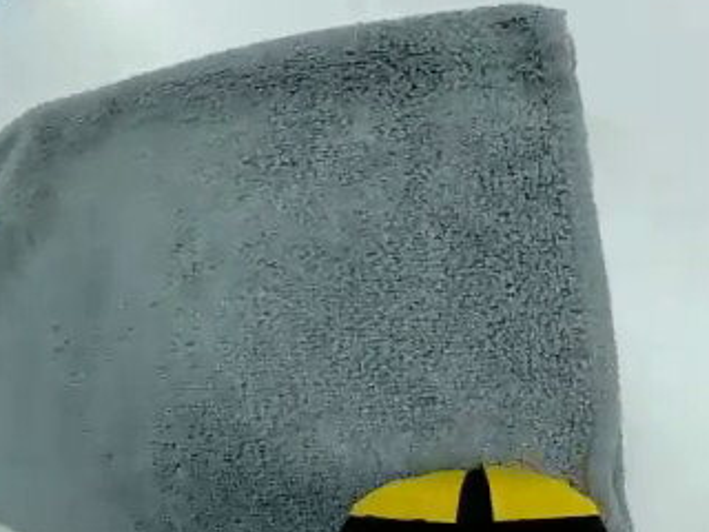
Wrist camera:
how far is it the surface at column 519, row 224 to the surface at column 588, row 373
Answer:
~0.046 m
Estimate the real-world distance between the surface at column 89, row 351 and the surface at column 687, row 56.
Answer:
~0.257 m
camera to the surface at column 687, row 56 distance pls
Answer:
~0.143 m
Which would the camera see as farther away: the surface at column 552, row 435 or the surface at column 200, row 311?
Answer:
the surface at column 200, row 311
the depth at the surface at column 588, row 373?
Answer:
~0.110 m
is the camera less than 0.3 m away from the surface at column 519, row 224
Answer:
yes
